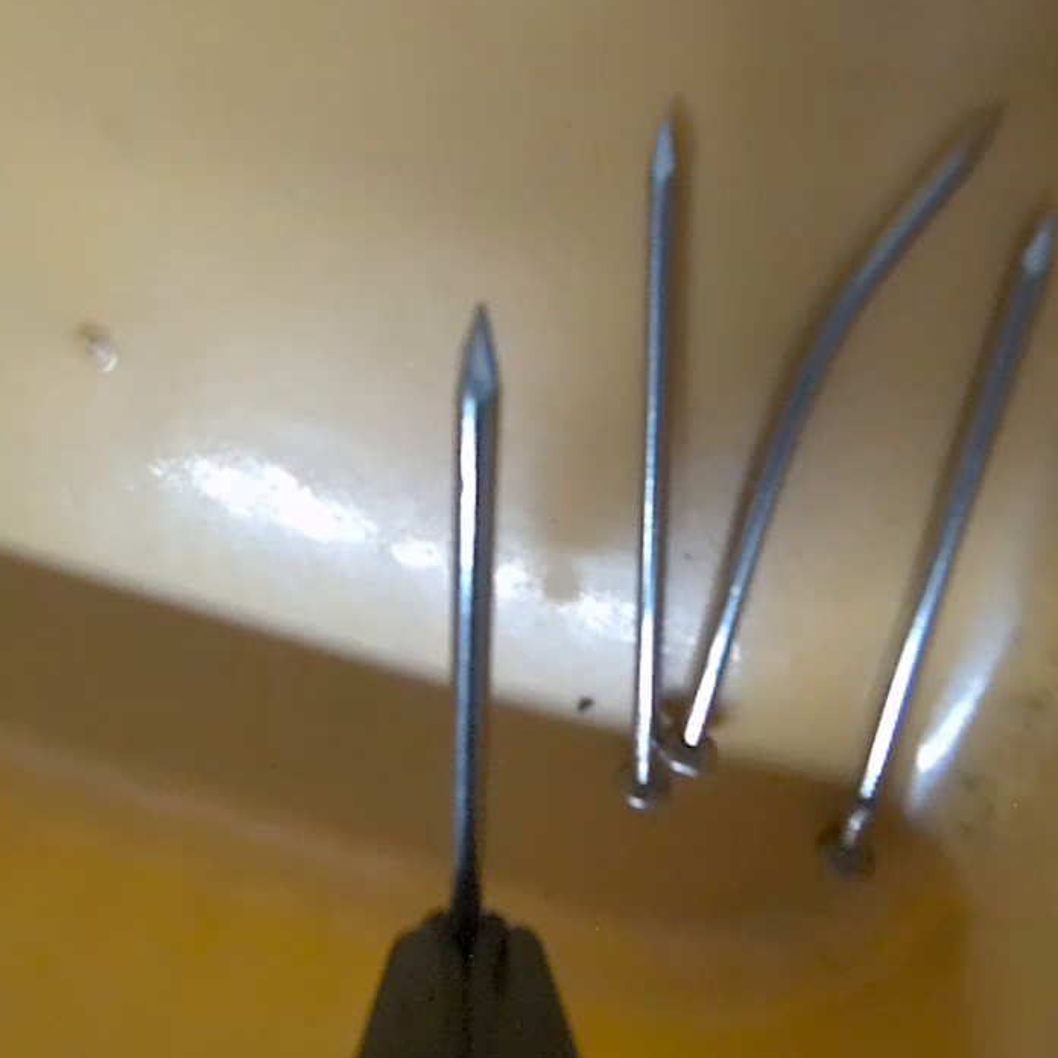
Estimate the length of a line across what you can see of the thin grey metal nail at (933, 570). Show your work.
Physical size ≈ 7.5 cm
Opposite edges: (841, 873), (1043, 213)
Size in pixels = √((1043 - 841)² + (873 - 213)²) = 690 px
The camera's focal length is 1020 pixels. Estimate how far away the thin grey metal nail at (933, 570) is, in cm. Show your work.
Depth = focal length · physical size / size in pixels = 1020 · 7.5 / 690 = 11.1 cm
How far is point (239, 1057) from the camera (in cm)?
12.9
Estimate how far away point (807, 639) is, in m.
0.114
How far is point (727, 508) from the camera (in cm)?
11.0
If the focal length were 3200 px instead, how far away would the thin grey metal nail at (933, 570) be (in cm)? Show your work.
Depth = focal length · physical size / size in pixels = 3200 · 7.5 / 690 = 34.8 cm
